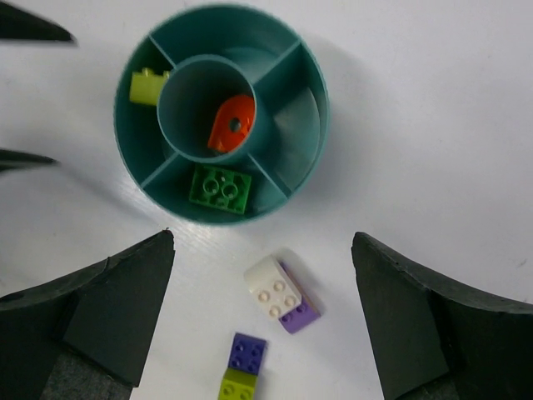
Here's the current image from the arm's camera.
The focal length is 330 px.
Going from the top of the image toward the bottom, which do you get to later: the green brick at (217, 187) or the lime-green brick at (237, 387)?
the lime-green brick

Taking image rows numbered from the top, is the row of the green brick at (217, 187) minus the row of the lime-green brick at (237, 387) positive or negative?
negative

